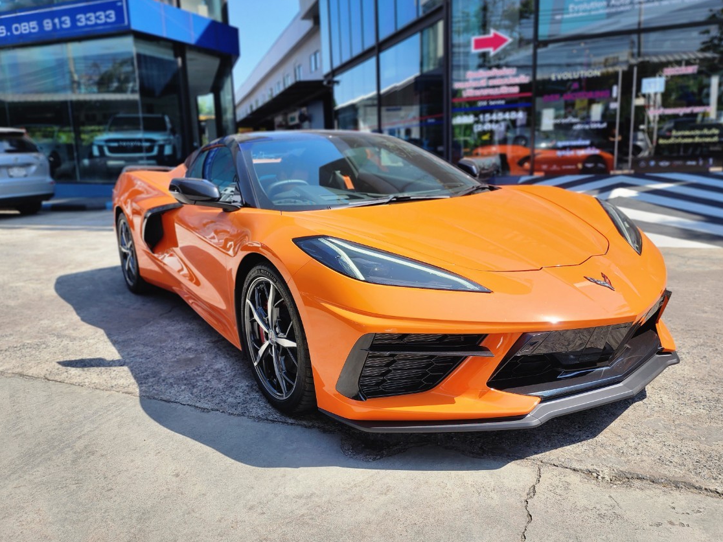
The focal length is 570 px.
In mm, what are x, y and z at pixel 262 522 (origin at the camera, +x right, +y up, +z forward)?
(-316, -800, 1815)

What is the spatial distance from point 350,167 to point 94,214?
30.6ft

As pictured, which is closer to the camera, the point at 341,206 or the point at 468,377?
the point at 468,377

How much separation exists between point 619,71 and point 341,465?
35.1 feet

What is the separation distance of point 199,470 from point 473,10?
455 inches

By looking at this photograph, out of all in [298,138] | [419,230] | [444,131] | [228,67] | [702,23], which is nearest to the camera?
[419,230]

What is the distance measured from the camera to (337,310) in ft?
6.75

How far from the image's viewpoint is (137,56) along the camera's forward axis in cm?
1393

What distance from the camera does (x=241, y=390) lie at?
2.81 metres

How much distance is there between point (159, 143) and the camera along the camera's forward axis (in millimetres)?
14475

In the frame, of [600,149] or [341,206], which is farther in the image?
[600,149]

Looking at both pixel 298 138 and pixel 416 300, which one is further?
pixel 298 138

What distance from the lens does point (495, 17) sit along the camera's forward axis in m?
11.3

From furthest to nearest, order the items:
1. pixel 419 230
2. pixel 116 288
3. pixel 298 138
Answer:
pixel 116 288 → pixel 298 138 → pixel 419 230

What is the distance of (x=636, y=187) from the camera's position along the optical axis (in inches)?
360

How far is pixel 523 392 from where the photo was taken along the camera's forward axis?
2.02 metres

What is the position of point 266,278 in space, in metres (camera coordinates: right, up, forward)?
(-0.42, -0.03, 2.50)

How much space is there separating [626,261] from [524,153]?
30.9 ft

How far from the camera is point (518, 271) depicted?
7.07ft

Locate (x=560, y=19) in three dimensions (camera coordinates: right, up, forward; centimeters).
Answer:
(384, 485, 1092)

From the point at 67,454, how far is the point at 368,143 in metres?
2.40

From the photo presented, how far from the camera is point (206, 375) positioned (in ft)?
9.83

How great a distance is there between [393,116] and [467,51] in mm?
3872
